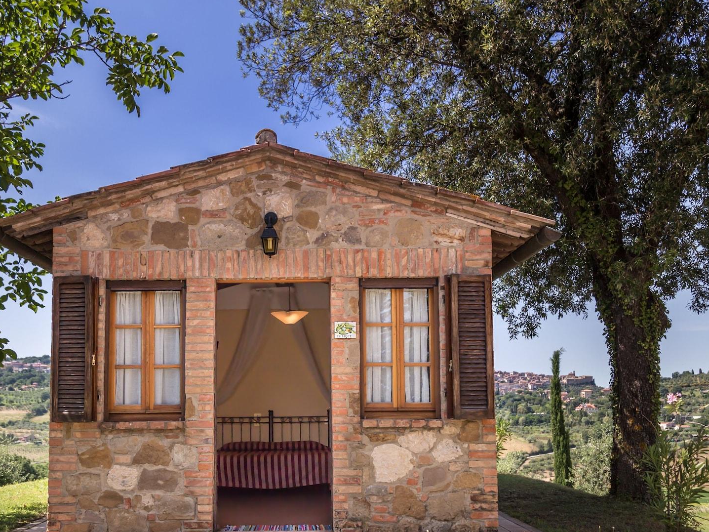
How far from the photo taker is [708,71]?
9.10m

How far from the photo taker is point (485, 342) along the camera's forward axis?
7124mm

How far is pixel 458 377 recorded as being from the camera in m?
7.02

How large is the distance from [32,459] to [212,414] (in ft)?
43.5

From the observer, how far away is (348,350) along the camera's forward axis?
7026mm

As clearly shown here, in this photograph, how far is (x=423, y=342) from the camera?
7224 millimetres

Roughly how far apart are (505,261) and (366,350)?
2256 millimetres

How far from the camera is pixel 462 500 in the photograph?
22.8 feet

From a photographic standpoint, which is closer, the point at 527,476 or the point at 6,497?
the point at 6,497

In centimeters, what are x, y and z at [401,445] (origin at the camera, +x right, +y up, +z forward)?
(46, -175, 693)

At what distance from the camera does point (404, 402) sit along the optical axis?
713 centimetres

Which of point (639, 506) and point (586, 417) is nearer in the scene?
point (639, 506)

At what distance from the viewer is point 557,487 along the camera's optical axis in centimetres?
1215

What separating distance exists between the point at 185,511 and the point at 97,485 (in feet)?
2.94

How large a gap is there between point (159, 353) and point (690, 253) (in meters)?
8.76

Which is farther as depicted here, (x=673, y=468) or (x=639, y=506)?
(x=639, y=506)

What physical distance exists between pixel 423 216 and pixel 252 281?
1.84 meters

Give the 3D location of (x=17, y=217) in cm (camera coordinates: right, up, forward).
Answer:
(-329, 48, 671)

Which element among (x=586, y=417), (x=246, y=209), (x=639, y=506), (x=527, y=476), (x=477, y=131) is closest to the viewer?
(x=246, y=209)

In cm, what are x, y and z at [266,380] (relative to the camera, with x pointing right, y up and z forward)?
(-135, -176, 1081)

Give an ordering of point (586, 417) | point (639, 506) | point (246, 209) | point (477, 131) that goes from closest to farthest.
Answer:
point (246, 209) → point (639, 506) → point (477, 131) → point (586, 417)

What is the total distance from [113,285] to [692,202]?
7562 millimetres

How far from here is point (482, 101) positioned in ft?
36.1
